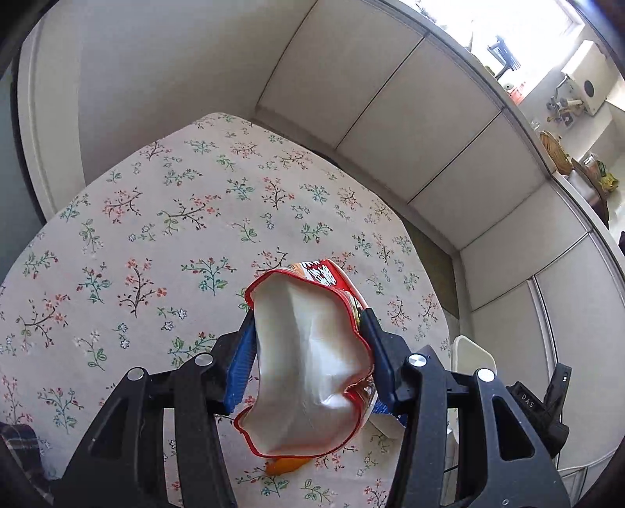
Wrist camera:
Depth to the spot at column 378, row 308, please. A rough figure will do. It's roughly 33 cm from the lens.
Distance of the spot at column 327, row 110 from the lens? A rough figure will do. Somewhere near 84 cm.
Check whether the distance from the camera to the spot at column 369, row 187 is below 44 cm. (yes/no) no
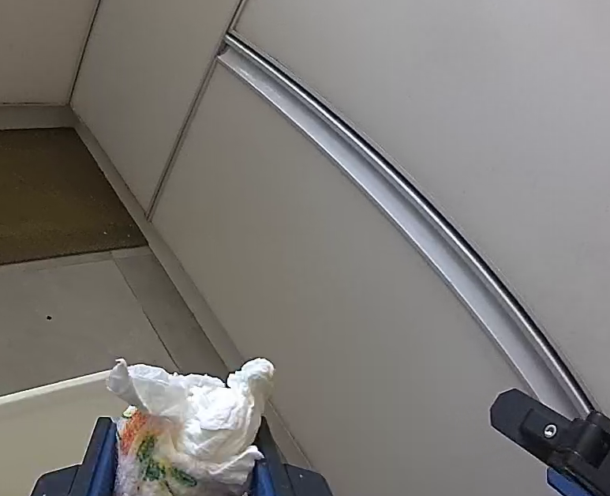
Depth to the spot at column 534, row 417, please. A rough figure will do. It's roughly 17 cm from the lens.
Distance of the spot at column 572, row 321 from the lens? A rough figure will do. Somewhere near 36 cm.
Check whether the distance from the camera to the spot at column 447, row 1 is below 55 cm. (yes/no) yes
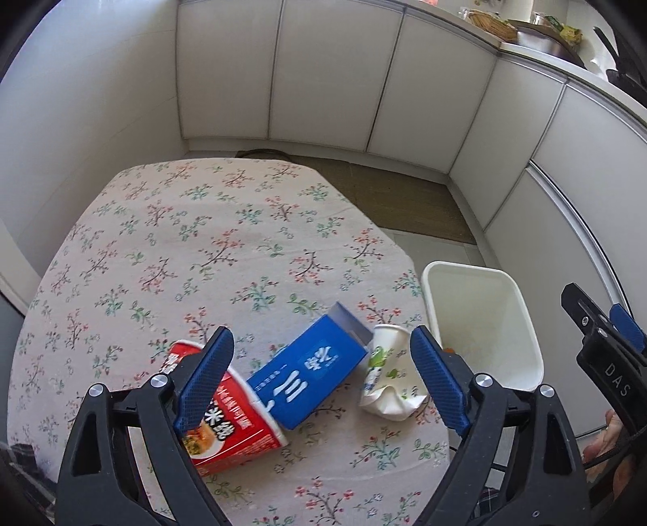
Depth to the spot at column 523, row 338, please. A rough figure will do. It's roughly 32 cm from the lens.
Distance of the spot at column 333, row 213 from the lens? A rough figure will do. Somewhere near 40 cm.
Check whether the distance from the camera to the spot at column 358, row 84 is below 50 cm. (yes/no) no
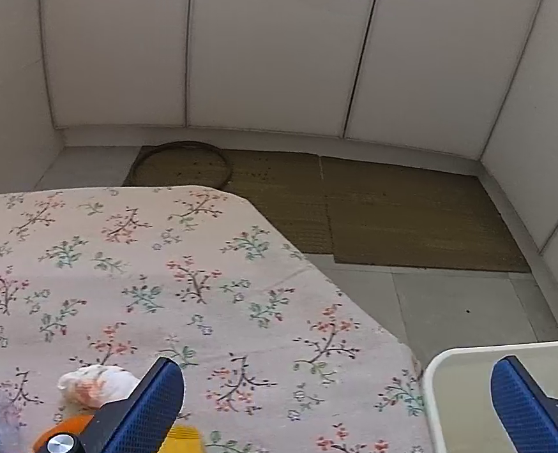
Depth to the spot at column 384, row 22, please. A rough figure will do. It's roughly 80 cm from the lens.
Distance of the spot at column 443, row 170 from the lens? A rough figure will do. Somewhere near 109 cm.
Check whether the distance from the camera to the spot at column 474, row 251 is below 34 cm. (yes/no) no
